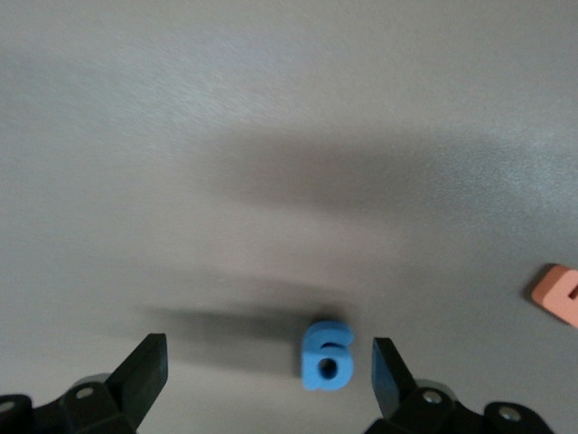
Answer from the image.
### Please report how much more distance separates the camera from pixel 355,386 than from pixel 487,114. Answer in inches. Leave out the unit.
1.2

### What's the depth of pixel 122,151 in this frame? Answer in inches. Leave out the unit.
6.1

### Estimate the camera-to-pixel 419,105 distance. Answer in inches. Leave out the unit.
5.8

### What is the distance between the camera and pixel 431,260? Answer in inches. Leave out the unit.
6.3

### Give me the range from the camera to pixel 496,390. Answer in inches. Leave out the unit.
6.9

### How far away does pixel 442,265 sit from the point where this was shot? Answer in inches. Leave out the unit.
6.4

